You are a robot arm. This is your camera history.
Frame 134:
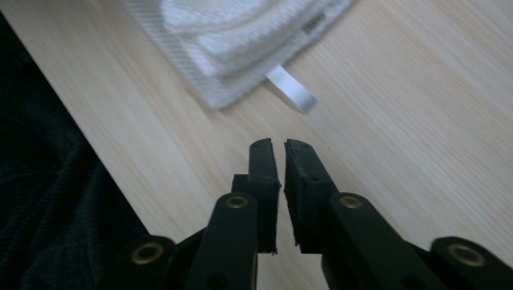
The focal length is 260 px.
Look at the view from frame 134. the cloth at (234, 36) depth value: 6.2 inches
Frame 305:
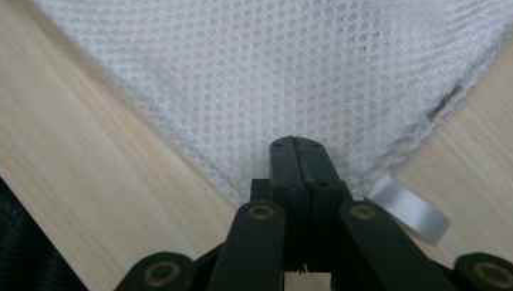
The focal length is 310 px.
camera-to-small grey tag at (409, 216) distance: 4.3 inches
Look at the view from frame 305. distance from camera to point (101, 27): 4.6 inches
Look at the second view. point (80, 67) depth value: 4.9 inches
